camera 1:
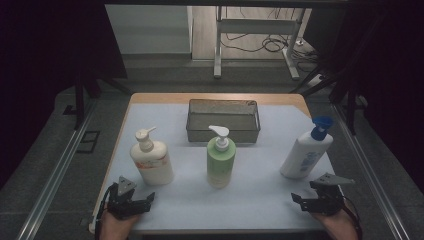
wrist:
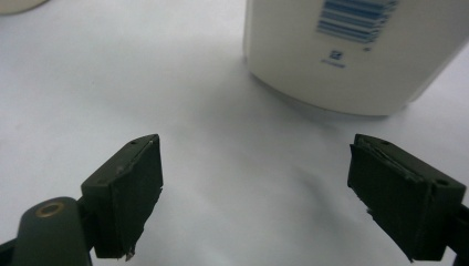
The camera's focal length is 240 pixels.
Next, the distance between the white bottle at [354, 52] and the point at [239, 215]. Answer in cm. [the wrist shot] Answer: 8.9 centimeters
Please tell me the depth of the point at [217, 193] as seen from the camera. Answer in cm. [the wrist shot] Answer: 12.2 centimeters
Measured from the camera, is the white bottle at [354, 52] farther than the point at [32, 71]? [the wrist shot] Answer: no
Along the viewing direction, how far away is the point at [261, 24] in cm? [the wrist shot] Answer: 11.2 centimeters
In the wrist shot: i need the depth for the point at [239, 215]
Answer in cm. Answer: 11.7 centimeters
